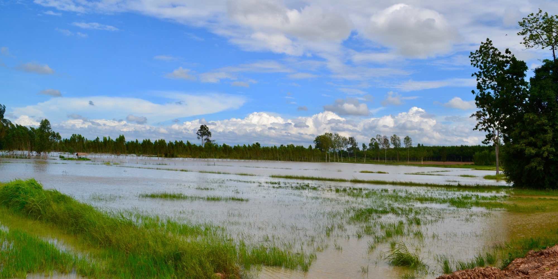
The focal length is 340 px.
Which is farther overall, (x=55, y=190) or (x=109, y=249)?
(x=55, y=190)

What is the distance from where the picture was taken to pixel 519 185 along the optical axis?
31297 mm

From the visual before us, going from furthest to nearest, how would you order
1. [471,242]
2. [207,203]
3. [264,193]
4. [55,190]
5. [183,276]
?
[264,193] > [207,203] > [55,190] > [471,242] > [183,276]

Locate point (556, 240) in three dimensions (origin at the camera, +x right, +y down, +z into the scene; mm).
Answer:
(8112, 2968, 10094)

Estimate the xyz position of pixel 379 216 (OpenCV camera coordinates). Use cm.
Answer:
(484, 368, 1656)

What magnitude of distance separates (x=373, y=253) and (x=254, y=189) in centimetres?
2068

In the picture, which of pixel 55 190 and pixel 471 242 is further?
pixel 55 190

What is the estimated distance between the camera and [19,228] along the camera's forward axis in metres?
10.6

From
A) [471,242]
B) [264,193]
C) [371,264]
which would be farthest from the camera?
[264,193]

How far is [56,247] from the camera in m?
9.04

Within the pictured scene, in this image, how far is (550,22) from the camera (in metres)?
27.7

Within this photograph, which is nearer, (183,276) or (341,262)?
(183,276)

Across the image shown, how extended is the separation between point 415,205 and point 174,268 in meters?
16.8

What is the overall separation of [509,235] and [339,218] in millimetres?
6427

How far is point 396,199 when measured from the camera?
76.8ft

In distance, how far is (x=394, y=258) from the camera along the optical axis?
9133 millimetres

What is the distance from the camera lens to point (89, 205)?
1409 centimetres

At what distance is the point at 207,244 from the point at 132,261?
5.82 ft

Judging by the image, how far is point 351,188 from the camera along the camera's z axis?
105ft

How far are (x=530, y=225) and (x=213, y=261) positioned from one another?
13.2 meters

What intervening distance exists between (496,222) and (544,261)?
9.19 meters

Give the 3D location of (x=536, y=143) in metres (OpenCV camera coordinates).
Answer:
(20.67, 0.33, 27.73)

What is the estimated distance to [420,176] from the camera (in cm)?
5544
